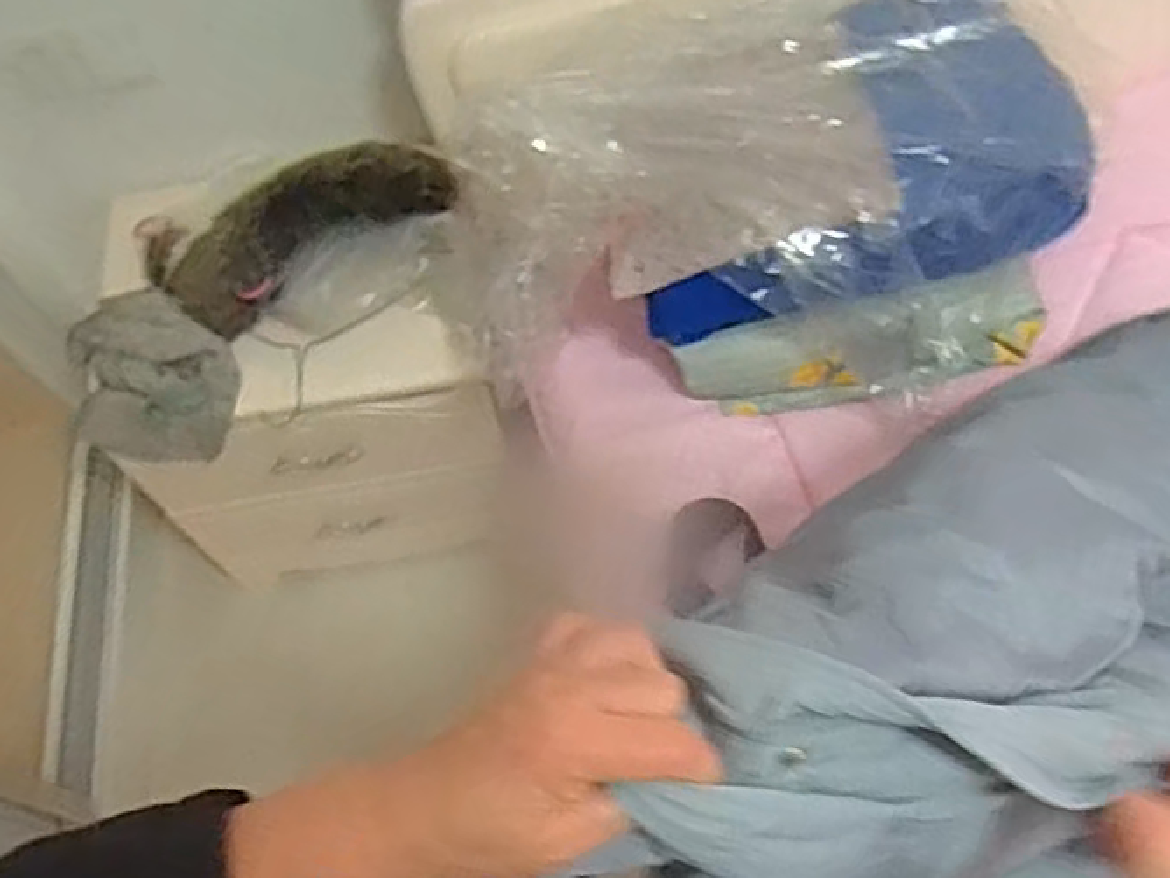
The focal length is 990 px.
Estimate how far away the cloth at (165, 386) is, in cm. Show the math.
Opposite edges: (154, 287), (154, 463)
Actual span ≈ 21.1 cm
Apparent span = 463 - 287 = 176 px
Distance = focal length · actual span / apparent span = 990 · 21.1 / 176 = 118.7 cm
